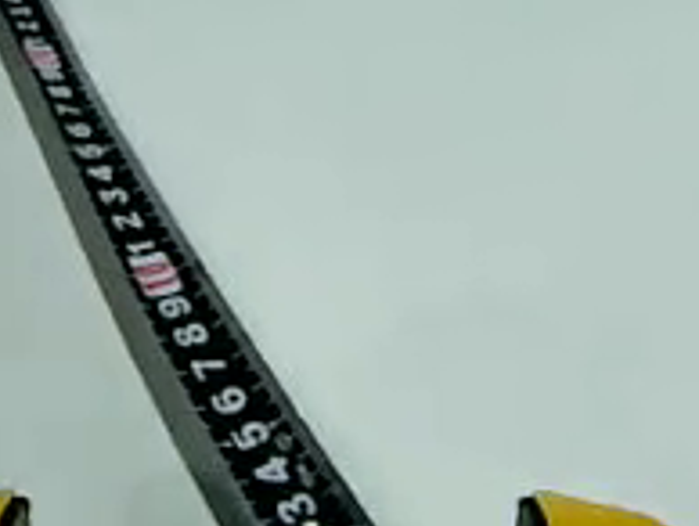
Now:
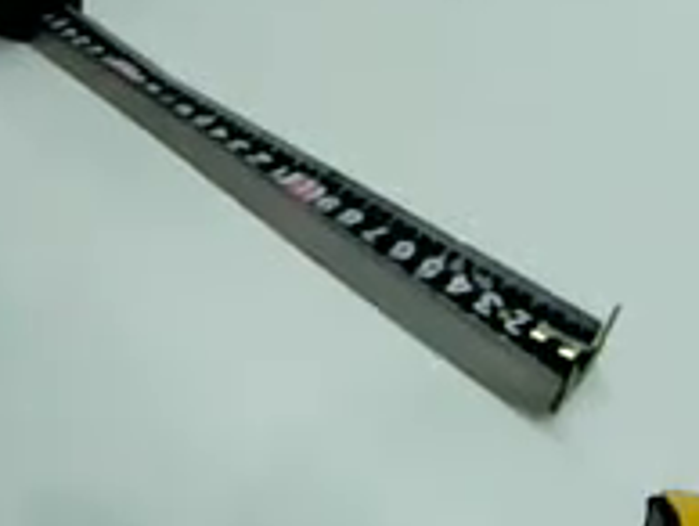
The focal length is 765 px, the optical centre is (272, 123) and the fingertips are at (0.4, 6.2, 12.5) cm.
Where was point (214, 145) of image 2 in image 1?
[86, 189]
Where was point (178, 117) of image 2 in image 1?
[67, 139]
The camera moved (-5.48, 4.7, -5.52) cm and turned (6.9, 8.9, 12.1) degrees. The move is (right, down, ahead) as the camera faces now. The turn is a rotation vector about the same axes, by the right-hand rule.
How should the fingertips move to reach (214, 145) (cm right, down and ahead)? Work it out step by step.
In image 1: (86, 189)
Lens distortion: small
Corrected for the turn = (86, 189) rotated by (-6.9, -8.9, -12.1) degrees = (-21, 342)
Disparity in x = -21 - 214 = -235 px
Pixels from centre = -21 - 272 = -293 px
Depth = (focal length * move right - pixels from centre * move ahead) / disparity = (765 * (-5.48) - (-293) * (-5.52)) / (-235) = (-4192.2 - 1617.36) / (-235) = -5809.56 / (-235) = 24.7 cm
Right of the camera = (x - centre x) * depth / focal length = (214 - 272) * 24.7 / 765 = -1.9 cm
Down from the camera = (y - centre y) * depth / focal length = (145 - 123) * 24.7 / 765 = 0.7 cm
Offset = (right, down, depth) - fingertips = (-1.9, 0.7, 24.7) - (0.4, 6.2, 12.5) = (-2.3, -5.5, 12.2) cm
Would the fingertips close on that exact spot? no
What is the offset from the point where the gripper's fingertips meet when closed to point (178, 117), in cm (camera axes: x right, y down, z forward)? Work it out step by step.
In image 1: (67, 139)
Lens distortion: small
Corrected for the turn = (67, 139) rotated by (-6.9, -8.9, -12.1) degrees = (-51, 294)
Disparity in x = -51 - 178 = -229 px
Pixels from centre = -51 - 272 = -323 px
Depth = (focal length * move right - pixels from centre * move ahead) / disparity = (765 * (-5.48) - (-323) * (-5.52)) / (-229) = (-4192.2 - 1782.96) / (-229) = -5975.16 / (-229) = 26.1 cm
Right of the camera = (x - centre x) * depth / focal length = (178 - 272) * 26.1 / 765 = -3.2 cm
Down from the camera = (y - centre y) * depth / focal length = (117 - 123) * 26.1 / 765 = -0.2 cm
Offset = (right, down, depth) - fingertips = (-3.2, -0.2, 26.1) - (0.4, 6.2, 12.5) = (-3.6, -6.4, 13.6) cm
Would the fingertips close on that exact spot? no
